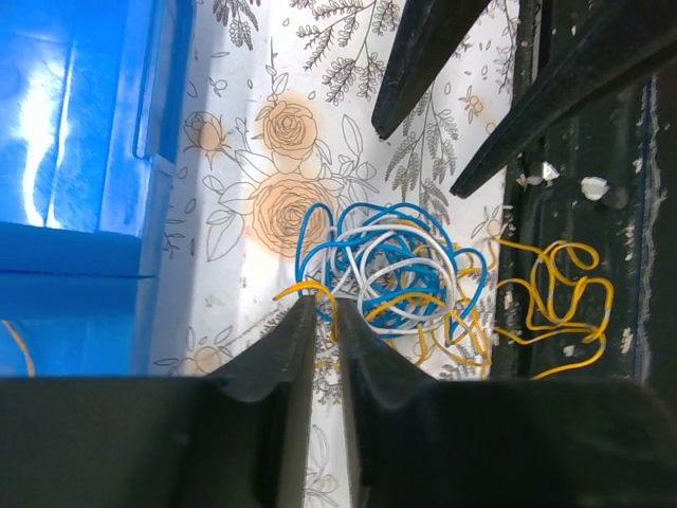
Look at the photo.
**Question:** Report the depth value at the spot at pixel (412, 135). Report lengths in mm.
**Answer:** ~209 mm

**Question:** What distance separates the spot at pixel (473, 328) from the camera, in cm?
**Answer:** ~21.1 cm

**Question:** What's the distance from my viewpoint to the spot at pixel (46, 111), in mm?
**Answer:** ~180 mm

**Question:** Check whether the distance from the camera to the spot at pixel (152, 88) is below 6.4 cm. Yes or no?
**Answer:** no

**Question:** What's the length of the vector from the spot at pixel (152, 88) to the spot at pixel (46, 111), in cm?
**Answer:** ~7.7 cm

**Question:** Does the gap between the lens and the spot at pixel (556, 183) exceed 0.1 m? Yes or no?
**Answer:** yes

